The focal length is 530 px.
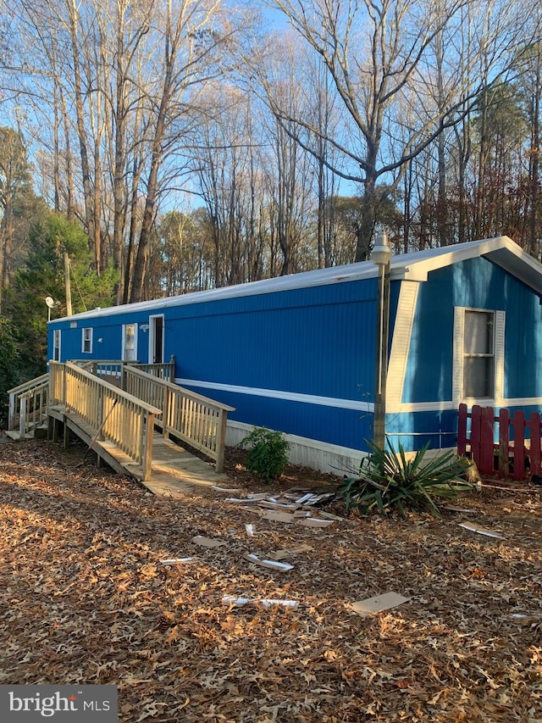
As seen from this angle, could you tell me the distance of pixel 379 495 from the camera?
5.67 metres

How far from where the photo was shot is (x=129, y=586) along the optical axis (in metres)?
3.89

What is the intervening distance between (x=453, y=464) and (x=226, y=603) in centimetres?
361

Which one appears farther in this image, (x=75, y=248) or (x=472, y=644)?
(x=75, y=248)

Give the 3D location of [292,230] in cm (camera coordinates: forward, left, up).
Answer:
(2956, -120, 730)

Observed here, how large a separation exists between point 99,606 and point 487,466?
5206mm

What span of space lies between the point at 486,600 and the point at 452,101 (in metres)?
20.0

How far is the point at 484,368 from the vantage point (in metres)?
7.91

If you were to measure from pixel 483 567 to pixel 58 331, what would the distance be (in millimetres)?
18811

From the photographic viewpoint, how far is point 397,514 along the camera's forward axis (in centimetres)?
552

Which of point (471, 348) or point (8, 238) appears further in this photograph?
point (8, 238)

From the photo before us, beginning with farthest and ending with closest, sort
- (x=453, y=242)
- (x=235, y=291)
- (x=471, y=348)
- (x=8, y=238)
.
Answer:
1. (x=8, y=238)
2. (x=453, y=242)
3. (x=235, y=291)
4. (x=471, y=348)

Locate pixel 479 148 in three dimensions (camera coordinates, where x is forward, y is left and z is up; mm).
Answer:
(20719, -8139, 8288)

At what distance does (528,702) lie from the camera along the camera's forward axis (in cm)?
246

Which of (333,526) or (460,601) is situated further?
(333,526)

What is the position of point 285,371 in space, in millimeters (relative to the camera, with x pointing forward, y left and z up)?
(8555, -239, -164)

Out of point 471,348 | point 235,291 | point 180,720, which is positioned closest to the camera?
point 180,720

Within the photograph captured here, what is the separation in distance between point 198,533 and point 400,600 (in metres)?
2.14

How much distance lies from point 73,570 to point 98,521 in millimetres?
1311

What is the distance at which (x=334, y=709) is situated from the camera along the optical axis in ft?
8.01

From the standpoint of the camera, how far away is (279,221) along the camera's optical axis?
29.2 meters

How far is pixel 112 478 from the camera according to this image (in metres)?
7.56

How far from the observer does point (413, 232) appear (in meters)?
21.2
